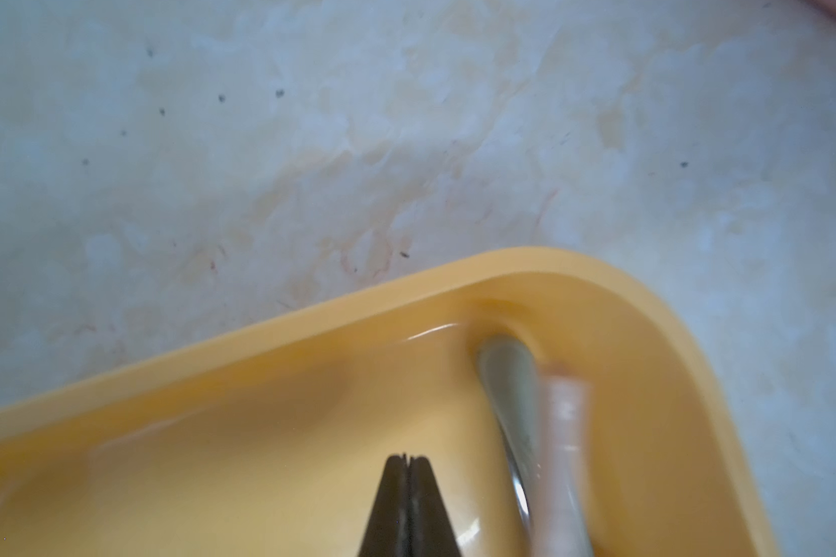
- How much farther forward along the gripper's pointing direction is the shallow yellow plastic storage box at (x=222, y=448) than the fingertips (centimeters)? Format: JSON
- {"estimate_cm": 0.7}
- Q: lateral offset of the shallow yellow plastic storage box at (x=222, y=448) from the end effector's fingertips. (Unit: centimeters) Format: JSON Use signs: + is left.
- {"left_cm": 5.3}
